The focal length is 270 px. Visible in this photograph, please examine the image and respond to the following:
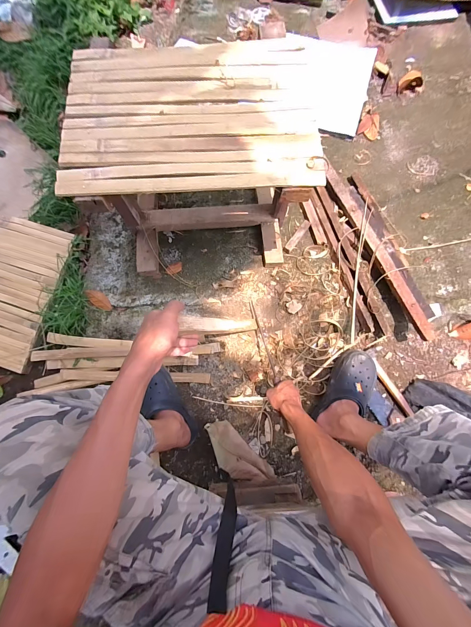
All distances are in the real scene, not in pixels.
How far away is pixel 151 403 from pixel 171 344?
1.383ft

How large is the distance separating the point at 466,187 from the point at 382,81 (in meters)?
0.519

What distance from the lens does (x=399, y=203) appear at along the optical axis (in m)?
0.896

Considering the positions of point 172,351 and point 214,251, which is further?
point 214,251

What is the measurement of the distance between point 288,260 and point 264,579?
29.13 inches

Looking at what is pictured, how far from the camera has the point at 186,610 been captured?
0.334 m

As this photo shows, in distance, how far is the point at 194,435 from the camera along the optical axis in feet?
2.551

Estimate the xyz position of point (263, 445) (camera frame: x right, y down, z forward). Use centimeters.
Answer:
(8.1, 38.3, 77.2)

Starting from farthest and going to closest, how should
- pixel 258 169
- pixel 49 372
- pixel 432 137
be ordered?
pixel 432 137, pixel 49 372, pixel 258 169

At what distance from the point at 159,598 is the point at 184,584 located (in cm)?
3.3

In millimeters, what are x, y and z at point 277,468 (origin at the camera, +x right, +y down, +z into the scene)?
(122, 447, 766)

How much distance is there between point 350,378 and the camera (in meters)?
0.729

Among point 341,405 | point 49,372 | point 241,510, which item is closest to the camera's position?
point 241,510

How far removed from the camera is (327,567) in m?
0.387

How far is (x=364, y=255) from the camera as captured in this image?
0.819m

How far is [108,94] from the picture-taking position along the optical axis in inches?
21.66

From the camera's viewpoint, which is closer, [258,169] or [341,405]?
[258,169]

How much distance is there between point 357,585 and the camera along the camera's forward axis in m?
0.369

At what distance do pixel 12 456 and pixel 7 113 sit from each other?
4.551 ft

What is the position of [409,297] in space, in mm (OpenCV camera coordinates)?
(491, -45, 751)

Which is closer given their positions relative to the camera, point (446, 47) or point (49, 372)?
point (49, 372)

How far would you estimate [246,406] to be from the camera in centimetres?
79.9

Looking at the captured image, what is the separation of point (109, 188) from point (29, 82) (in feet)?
3.451
